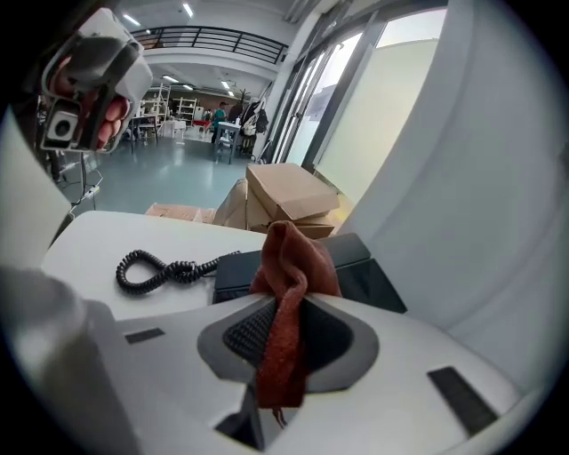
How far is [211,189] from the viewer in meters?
1.740

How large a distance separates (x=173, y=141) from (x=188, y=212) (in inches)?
162.21

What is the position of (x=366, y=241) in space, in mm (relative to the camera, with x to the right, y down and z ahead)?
(202, 38, 306)

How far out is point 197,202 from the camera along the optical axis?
1.497 meters

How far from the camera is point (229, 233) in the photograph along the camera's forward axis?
0.766 ft

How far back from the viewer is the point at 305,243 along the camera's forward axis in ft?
0.360

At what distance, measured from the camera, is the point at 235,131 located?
213.0 cm

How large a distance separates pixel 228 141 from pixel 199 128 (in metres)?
2.643

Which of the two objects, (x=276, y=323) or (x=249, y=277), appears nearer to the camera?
(x=276, y=323)

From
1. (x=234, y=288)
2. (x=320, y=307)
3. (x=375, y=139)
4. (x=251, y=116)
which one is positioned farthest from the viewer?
(x=251, y=116)

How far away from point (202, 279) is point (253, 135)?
3.365 m

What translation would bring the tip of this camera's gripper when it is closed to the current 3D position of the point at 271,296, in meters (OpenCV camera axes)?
(-0.004, 0.003, -0.008)

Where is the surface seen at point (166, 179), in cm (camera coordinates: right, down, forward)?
(-184.0, -71.3, 160.5)

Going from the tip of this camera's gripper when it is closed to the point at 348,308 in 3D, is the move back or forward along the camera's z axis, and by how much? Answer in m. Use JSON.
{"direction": "back", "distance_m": 0.037}

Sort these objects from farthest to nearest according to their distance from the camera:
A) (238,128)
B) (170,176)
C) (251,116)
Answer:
(251,116) → (238,128) → (170,176)

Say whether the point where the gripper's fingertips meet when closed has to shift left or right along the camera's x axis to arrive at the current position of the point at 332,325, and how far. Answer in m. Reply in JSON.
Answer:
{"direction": "right", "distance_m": 0.034}

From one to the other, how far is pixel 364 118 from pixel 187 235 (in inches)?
45.23

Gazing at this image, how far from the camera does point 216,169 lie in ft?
7.176

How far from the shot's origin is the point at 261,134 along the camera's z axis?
9.165 feet

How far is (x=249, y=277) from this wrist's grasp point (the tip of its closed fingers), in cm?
4.8

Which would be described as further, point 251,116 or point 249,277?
point 251,116

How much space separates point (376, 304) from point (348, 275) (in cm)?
4.2

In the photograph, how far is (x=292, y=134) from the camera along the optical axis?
1.581m

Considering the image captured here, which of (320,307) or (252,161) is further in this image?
(252,161)

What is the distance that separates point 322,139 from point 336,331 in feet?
4.207

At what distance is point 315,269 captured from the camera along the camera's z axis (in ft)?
0.350

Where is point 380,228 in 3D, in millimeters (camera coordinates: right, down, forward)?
(220, 6, 274)
